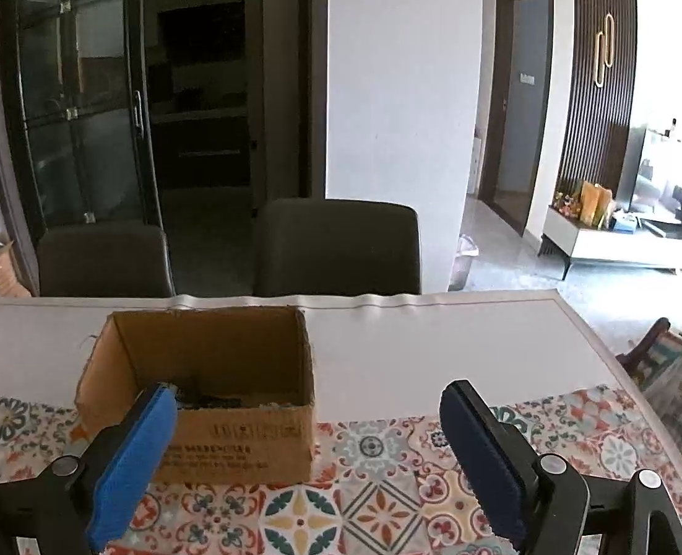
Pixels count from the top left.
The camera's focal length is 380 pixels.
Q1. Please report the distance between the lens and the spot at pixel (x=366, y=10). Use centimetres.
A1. 112cm, roughly.

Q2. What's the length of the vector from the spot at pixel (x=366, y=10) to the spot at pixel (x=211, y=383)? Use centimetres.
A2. About 129cm, straight-line.

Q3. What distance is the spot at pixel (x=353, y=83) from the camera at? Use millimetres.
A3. It's about 1258mm away.

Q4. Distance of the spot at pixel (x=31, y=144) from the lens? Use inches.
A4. It's 50in away.

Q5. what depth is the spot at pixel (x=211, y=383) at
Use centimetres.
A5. Roughly 47cm from the viewpoint.

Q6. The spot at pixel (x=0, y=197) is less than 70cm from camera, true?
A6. no

